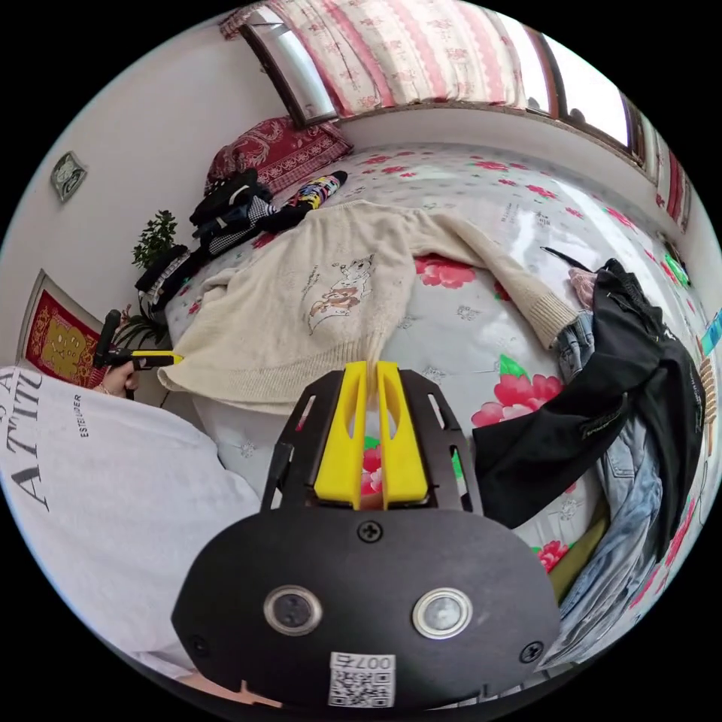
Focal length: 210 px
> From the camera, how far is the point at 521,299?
That's 319 millimetres.
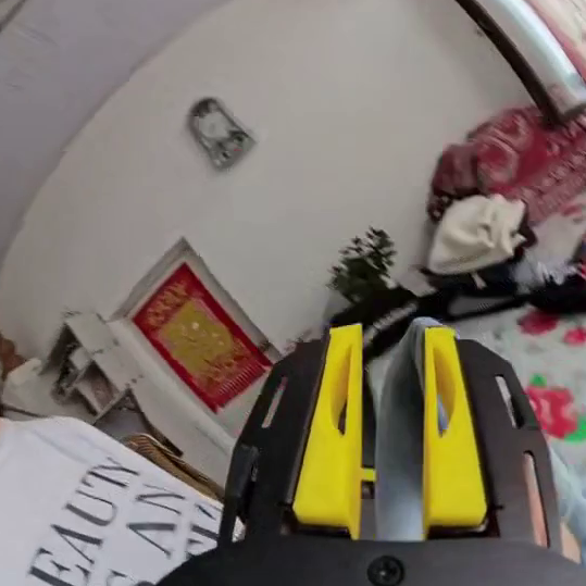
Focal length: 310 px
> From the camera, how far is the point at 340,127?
That's 1902 millimetres.
